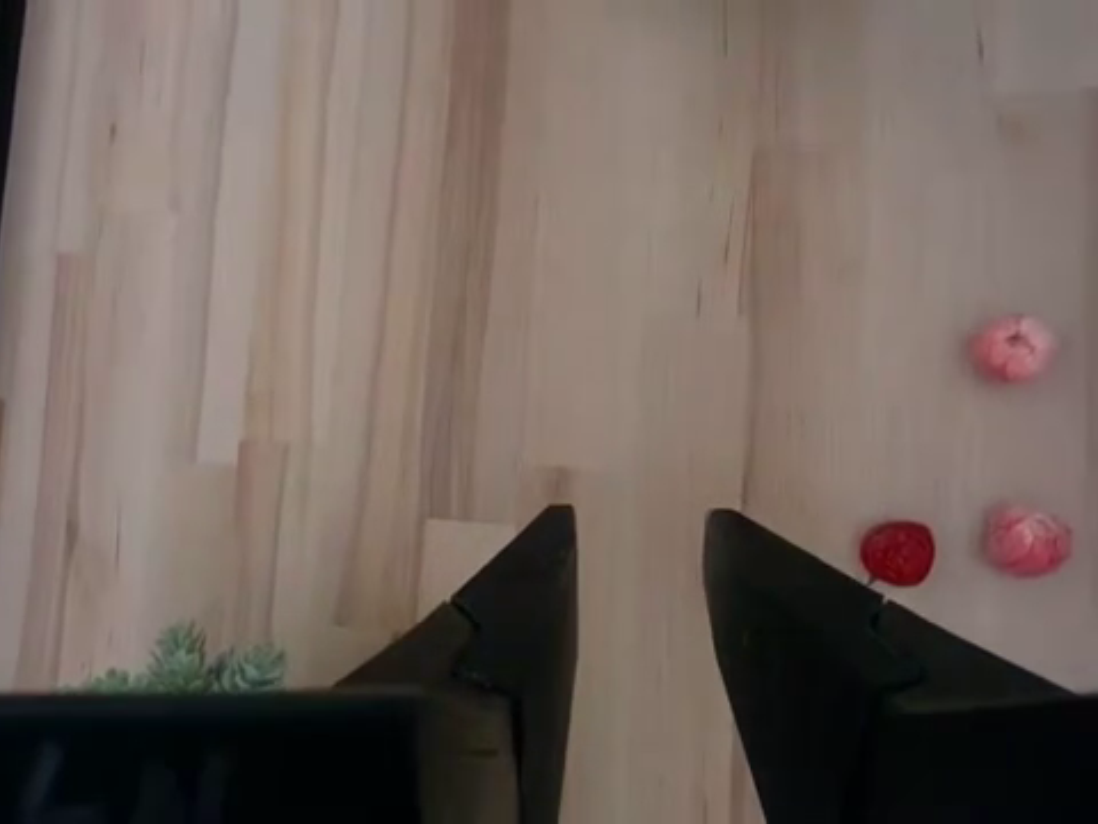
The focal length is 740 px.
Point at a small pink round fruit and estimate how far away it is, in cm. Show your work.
Location: (1028, 536)
Endpoints: (1020, 576), (1033, 511)
Apparent size = sqrt((1033 - 1020)^2 + (576 - 511)^2) = 66 px
Real size ≈ 2.4 cm
Depth = focal length * real size / apparent size = 740 * 2.4 / 66 = 26.9 cm
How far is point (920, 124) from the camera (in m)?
0.30
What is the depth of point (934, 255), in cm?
29.2
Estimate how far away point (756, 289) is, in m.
0.31
